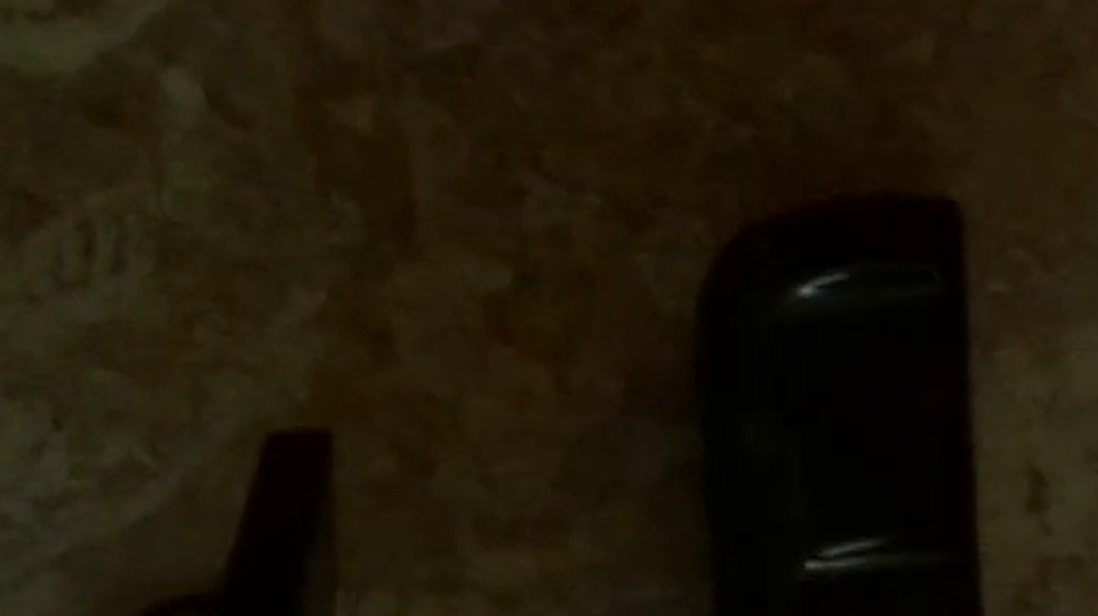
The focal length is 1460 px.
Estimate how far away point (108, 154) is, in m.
0.273
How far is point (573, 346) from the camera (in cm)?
27.3
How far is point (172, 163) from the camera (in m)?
0.273
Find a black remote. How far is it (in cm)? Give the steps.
Position in the image: (836, 392)
Edge pixels: (707, 505), (973, 491)
Apparent span = sqrt((973 - 707)**2 + (505 - 491)**2) = 266 px
Actual span ~ 4.4 cm
Distance from the camera = focal length * actual span / apparent span = 1460 * 4.4 / 266 = 24.2 cm
